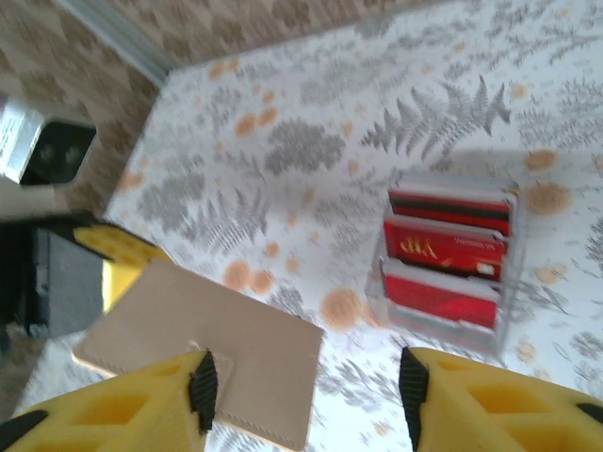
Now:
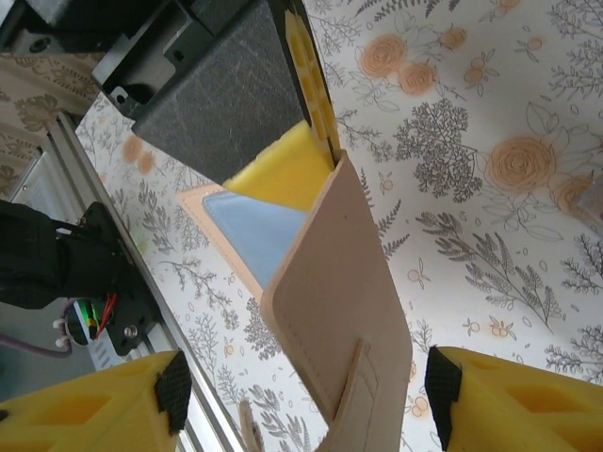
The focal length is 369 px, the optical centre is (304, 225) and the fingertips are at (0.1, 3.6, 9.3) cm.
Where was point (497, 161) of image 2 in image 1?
[327, 312]
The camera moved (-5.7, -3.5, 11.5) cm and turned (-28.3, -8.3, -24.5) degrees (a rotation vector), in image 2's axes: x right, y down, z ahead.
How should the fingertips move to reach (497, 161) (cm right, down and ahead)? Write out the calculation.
Match in image 1: (327, 312)
Lens distortion: small
Without the rotation = (327, 312) rotated by (28.3, 8.3, 24.5) degrees = (381, 145)
Shift in x = 381 − 497 = -116 px
Pixels from centre = 381 − 304 = 77 px
Depth = (focal length × move right − pixels from centre × move ahead) ÷ shift = (369 × (-5.7) − 77 × 11.5) ÷ (-116) = (-2103.3 − 885.5) ÷ (-116) = -2988.8 ÷ (-116) = 25.8 cm
Right of the camera ≈ 13.7 cm
Down from the camera ≈ -4.5 cm
From the fingertips = (right, down, depth) − fingertips = (13.7, -4.5, 25.8) − (0.1, 3.6, 9.3) = (13.6, -8.1, 16.5) cm
Would the fingertips close on that exact spot? no
